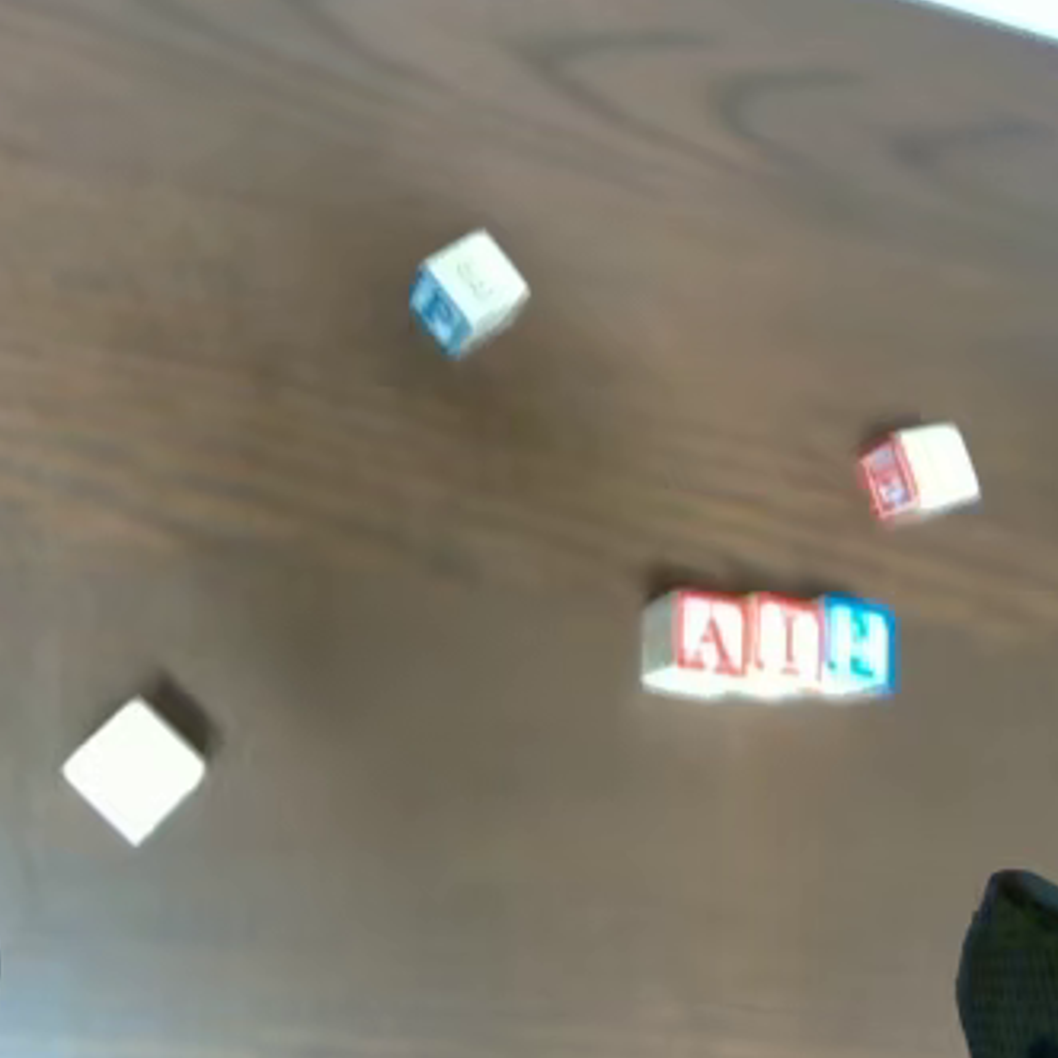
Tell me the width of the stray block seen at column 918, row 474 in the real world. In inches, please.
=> I'd say 1.6in.
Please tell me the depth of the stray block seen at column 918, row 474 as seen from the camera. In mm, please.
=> Close to 426mm.
